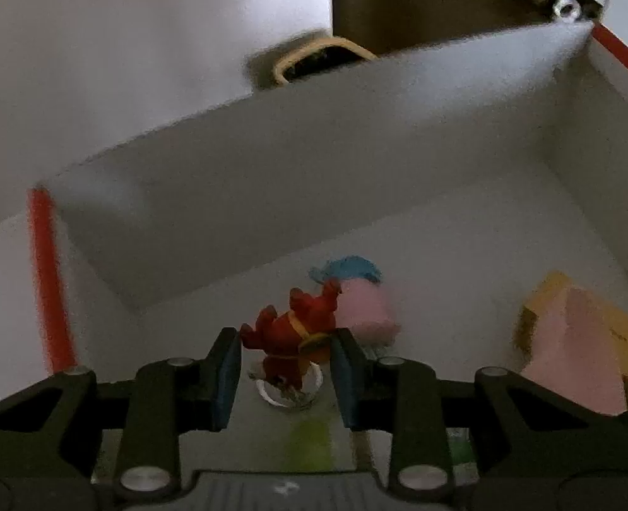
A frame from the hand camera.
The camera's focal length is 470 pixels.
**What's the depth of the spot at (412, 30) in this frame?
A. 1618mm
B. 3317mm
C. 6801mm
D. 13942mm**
A

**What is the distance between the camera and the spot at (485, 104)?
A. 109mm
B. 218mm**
B

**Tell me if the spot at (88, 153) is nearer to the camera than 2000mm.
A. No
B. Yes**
B

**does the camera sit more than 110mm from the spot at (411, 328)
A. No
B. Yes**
B

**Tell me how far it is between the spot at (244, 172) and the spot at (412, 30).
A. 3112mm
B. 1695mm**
B

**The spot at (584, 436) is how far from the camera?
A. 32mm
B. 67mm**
B

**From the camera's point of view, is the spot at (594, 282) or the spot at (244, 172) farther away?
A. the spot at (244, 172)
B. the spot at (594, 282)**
B

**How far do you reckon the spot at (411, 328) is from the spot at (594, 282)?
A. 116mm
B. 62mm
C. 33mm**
A

